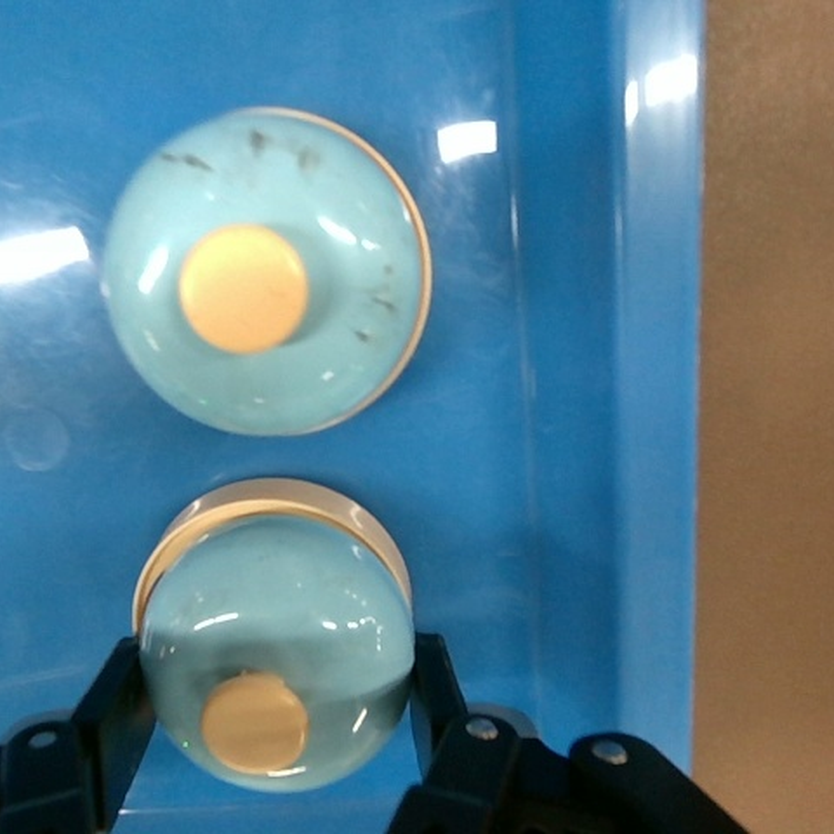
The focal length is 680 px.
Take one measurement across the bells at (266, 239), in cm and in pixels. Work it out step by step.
Actual size ≈ 5.6 cm
Opposite edges: (266, 108), (266, 435)
Size in pixels = 435 - 108 = 327 px
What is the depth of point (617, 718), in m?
0.135
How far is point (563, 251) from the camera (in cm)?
12.7
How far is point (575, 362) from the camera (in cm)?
12.9
